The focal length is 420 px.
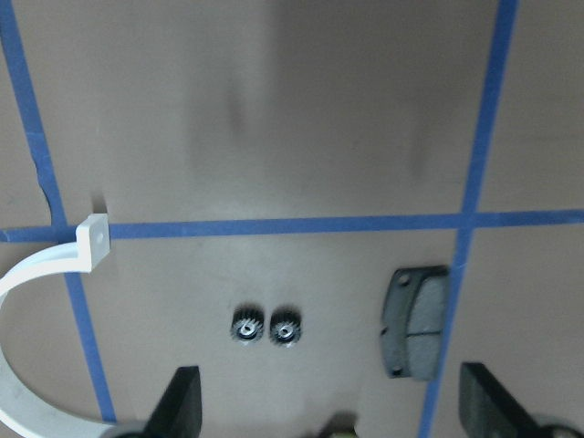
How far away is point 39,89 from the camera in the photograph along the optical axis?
213 millimetres

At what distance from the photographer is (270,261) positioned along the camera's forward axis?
26.2 cm

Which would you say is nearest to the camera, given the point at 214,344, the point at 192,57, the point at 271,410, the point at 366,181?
the point at 192,57

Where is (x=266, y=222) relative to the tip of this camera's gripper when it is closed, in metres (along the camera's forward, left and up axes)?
(0.090, 0.029, 0.057)

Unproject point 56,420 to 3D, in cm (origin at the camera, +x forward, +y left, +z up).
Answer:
(30.2, 17.1, -14.3)

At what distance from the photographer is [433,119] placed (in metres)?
0.229

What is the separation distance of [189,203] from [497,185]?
18.0 centimetres

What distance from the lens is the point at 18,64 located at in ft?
0.680

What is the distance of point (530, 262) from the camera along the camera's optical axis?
272 millimetres

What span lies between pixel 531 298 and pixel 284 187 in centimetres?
18.5

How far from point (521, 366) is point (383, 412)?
107 mm

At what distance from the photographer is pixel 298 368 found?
0.987 ft

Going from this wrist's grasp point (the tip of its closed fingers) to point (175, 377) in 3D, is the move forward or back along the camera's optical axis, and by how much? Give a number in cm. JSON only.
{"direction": "back", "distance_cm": 2.5}

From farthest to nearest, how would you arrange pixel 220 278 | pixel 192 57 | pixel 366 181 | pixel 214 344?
pixel 214 344 > pixel 220 278 > pixel 366 181 > pixel 192 57

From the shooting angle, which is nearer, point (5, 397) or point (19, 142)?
point (19, 142)

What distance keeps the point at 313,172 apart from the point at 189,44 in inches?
3.59

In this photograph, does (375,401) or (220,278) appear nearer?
(220,278)

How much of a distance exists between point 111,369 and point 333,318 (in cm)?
15.7

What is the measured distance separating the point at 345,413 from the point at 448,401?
7.9cm

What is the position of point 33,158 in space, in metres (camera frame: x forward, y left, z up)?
(0.228, 0.141, 0.034)

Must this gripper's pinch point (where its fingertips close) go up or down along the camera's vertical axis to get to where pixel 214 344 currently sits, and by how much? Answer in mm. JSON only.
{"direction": "down", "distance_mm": 27}

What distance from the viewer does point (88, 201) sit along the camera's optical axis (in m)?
0.240

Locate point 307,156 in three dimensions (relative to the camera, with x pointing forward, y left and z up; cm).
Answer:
(23.5, -0.7, 3.6)

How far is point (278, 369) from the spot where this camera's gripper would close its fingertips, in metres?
0.150

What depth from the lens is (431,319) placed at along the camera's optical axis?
0.276 meters

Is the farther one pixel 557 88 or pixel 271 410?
pixel 271 410

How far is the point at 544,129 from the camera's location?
0.767ft
